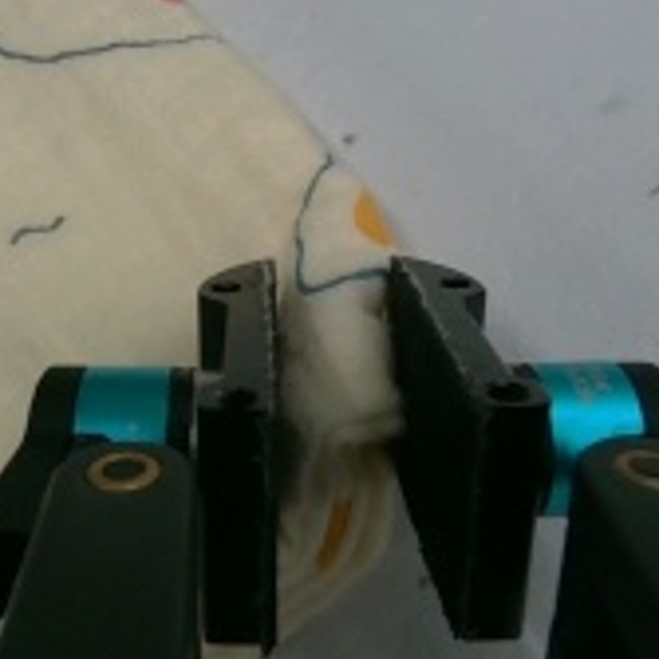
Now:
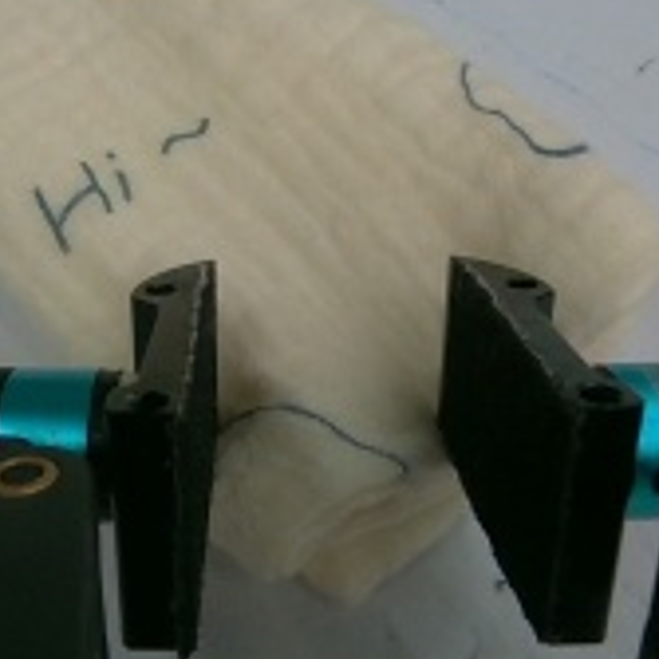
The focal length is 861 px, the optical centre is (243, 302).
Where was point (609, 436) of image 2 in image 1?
on the gripper
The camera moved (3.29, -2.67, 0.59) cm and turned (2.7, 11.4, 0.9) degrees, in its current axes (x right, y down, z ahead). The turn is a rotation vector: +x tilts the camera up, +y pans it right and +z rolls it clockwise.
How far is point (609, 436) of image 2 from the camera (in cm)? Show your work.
Match in image 1: it moves with the camera, so can't triangulate
Estimated depth ≈ 6.6 cm
